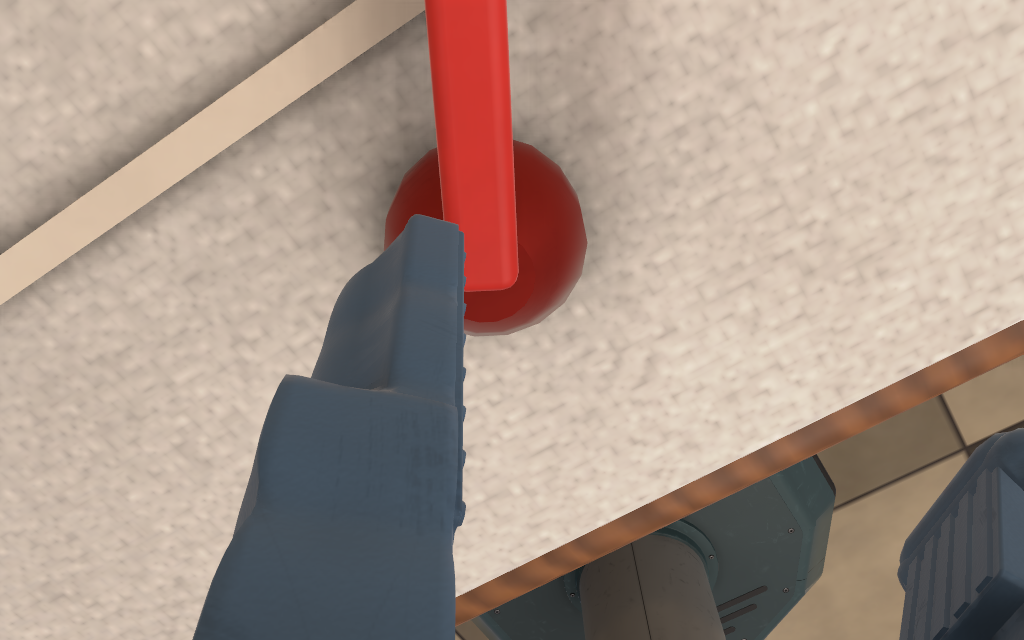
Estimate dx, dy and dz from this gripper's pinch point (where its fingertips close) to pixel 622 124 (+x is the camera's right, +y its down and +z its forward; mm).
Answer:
(40, -47, 65)

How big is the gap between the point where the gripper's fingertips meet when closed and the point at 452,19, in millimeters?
57

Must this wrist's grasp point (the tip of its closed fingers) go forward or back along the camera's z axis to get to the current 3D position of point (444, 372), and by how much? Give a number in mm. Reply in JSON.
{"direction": "back", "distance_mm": 47}

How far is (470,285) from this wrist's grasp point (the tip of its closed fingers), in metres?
0.042

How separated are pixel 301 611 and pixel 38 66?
190 millimetres

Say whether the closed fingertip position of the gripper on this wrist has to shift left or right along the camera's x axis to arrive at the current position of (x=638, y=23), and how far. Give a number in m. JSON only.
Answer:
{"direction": "right", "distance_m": 0.042}

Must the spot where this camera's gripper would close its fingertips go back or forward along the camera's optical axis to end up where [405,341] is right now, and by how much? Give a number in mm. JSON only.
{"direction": "back", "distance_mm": 44}

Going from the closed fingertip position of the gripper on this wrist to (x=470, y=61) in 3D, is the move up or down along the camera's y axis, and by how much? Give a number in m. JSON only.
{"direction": "up", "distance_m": 0.049}

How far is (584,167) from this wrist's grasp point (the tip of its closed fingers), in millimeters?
85

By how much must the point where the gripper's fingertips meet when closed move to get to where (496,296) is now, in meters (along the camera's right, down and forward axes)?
(0.008, -0.003, 0.053)

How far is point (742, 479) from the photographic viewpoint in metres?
0.287

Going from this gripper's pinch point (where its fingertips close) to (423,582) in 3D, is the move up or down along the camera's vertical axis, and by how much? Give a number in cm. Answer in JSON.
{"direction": "down", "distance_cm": 2.5}

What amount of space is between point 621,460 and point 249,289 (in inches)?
4.80

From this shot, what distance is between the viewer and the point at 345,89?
8.26 inches

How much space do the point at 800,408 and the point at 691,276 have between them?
0.190ft

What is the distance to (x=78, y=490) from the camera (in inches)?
10.48

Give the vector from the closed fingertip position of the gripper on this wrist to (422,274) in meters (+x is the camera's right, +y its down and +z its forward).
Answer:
(-0.001, -0.004, -0.027)

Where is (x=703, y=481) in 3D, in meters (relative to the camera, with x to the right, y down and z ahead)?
(0.064, 0.054, 0.285)

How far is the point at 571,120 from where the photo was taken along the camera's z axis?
21.4cm

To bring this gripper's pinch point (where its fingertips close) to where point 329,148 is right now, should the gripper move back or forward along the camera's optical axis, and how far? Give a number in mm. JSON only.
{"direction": "forward", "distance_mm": 66}
